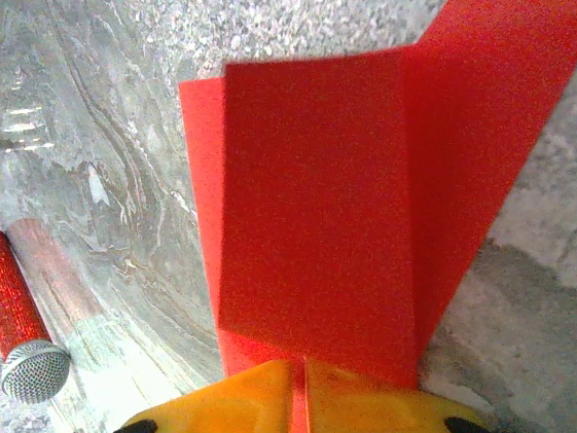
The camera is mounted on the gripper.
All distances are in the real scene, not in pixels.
I'd like to know the distance between the spot at pixel x=106, y=187 and the spot at pixel x=106, y=387. A rough figure will do.
Roughly 18 centimeters.
Compute the norm of the vector from the spot at pixel x=200, y=407 to the spot at pixel x=336, y=135. A rough figure will do.
Around 5 centimeters.
Can you estimate how far the spot at pixel x=295, y=211 is from the spot at pixel x=358, y=225? A rough figure will do.
Around 1 centimeter.
depth of the spot at pixel x=295, y=211
A rough figure will do.
Close to 7 centimeters.
